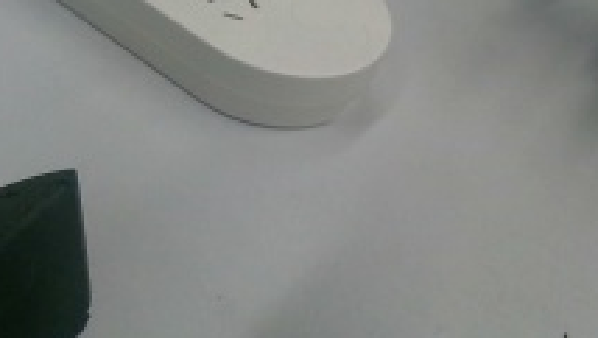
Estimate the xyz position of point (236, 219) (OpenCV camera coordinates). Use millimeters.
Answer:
(-22, 18, 215)

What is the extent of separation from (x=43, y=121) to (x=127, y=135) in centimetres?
3.0

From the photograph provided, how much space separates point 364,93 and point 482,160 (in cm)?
6.0

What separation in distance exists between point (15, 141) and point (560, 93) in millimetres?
262

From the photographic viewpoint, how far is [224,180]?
0.225 metres

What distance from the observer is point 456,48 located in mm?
318

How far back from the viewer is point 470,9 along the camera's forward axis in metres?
0.345

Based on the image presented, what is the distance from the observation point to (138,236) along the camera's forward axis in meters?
0.201

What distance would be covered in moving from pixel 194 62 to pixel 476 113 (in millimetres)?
138

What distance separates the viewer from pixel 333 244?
220 mm

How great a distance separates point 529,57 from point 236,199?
201mm

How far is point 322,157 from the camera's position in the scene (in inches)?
9.62

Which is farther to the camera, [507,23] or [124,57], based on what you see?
[507,23]

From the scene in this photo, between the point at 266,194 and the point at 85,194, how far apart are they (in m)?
0.064

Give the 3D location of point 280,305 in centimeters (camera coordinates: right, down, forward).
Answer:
(-0.6, 4.5, 19.9)

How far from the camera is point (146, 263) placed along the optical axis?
0.641ft

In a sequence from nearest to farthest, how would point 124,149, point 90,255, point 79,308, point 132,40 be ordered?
point 79,308
point 90,255
point 124,149
point 132,40

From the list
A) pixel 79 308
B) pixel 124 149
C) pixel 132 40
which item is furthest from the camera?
pixel 132 40

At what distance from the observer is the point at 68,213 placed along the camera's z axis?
0.083m

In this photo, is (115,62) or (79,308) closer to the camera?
(79,308)

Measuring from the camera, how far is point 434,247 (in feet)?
0.759

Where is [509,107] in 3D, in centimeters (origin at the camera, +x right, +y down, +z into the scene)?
(10.5, -3.1, 29.9)

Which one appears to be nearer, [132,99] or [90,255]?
[90,255]
